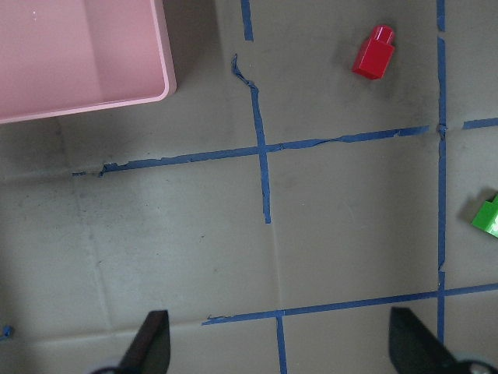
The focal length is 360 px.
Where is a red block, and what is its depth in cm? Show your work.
Location: (373, 53)
Opposite edges: (361, 45), (390, 58)
Size in the image = √((390 − 361)² + (58 − 45)²) = 32 px
Actual size ≈ 3.8 cm
Depth = focal length × actual size ÷ size in the image = 360 × 3.8 ÷ 32 = 42.8 cm
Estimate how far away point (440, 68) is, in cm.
45.7
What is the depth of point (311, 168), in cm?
48.1
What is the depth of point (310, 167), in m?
0.480
